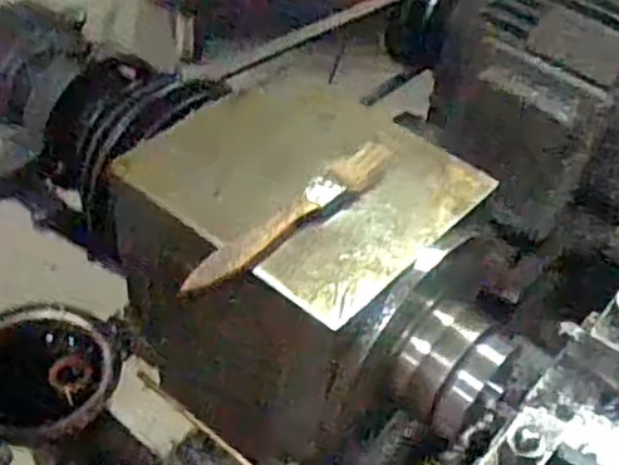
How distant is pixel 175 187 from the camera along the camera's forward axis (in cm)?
47.6

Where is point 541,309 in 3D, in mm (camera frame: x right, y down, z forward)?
(211, 70, 689)

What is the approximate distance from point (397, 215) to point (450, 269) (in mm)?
258

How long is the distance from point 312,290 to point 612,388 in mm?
218

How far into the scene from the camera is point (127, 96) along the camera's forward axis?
0.602 meters

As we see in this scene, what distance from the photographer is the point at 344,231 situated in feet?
1.388

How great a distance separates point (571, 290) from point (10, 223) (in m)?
0.492

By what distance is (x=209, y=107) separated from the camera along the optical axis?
52.0 centimetres

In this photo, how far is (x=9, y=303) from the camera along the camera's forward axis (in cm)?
67.5

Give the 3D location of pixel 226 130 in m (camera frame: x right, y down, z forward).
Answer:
(-0.054, -0.066, 0.513)

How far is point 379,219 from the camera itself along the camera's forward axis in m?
0.432

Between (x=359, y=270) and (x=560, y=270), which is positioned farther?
(x=560, y=270)

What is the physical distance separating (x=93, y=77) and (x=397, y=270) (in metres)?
0.296

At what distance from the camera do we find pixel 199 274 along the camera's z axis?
0.389 m

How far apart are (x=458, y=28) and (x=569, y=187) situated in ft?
0.723

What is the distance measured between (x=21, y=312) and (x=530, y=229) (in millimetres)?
447

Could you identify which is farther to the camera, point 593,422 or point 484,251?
point 484,251

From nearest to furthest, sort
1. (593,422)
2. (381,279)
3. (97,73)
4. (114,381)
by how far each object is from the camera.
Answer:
(381,279) < (593,422) < (97,73) < (114,381)

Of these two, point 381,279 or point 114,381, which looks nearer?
point 381,279

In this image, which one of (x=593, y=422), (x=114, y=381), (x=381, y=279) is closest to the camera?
(x=381, y=279)

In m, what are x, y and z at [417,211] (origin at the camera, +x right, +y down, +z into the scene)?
(0.062, -0.012, 0.441)

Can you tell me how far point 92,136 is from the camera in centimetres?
58.5

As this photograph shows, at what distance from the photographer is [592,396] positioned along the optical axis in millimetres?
473
